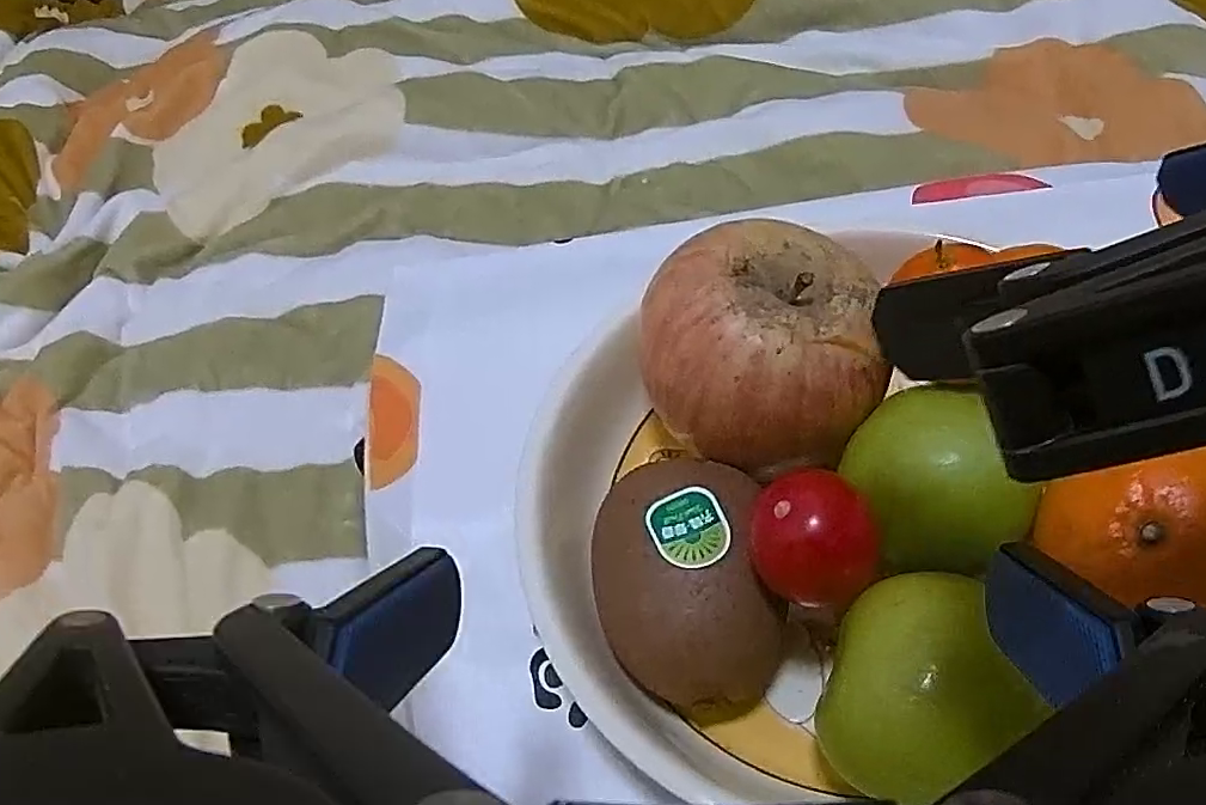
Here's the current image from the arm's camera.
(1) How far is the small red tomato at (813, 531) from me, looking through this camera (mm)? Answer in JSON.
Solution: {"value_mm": 191}
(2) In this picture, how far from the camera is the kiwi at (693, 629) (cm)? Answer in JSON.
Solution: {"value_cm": 19.6}
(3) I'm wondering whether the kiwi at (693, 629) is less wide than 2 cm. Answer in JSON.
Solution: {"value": false}
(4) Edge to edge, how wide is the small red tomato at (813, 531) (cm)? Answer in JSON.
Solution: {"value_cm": 2.8}
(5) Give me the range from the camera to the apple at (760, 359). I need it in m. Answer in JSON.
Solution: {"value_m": 0.215}
